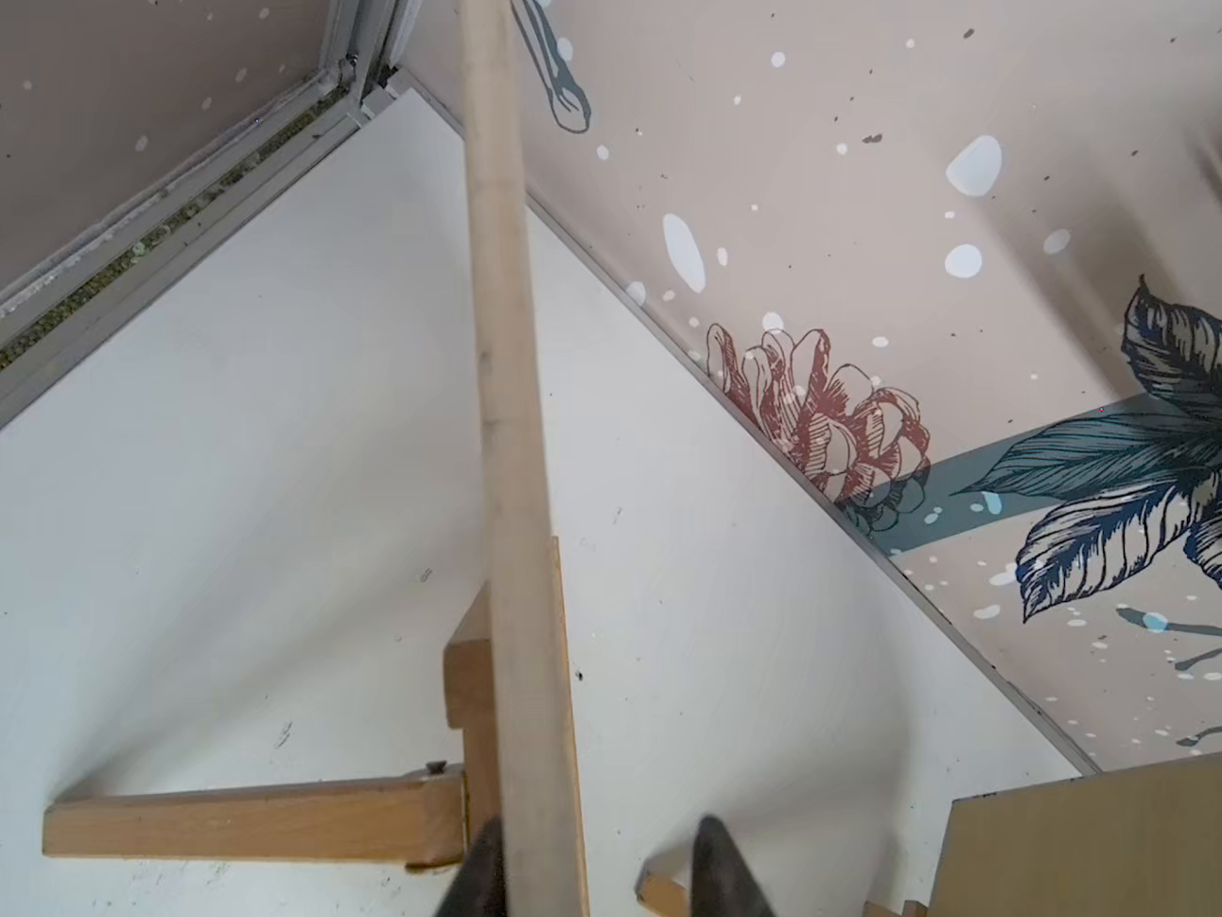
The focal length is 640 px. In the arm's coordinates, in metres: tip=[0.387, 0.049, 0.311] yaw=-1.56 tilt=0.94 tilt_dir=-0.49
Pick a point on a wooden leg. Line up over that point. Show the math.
Wooden leg: at (368, 820)
Where the gripper would land: (402, 789)
Error right in the image ≈ -0.004 m
Error up in the image ≈ -0.008 m
Image right, in the arm's axes = (cos(yaw), sin(yaw)) = (cos(-1.56), sin(-1.56)) = (0.011, -1.000)
Image up, in the arm's axes = (-sin(yaw), cos(yaw)) = (1.000, 0.011)
Move = error right × image right + error up × image up = -0.004 × (0.011, -1.000) + (-0.008) × (1.000, 0.011) = (-0.008, 0.004) m
New position = tip + move = (0.387, 0.049) + (-0.008, 0.004) = (0.379, 0.053) m
Distance to move = √((-0.008)² + 0.004²) = 0.009 m
Lined up to begin with (within 0.02 m)? 0.009 < 0.02, so yes
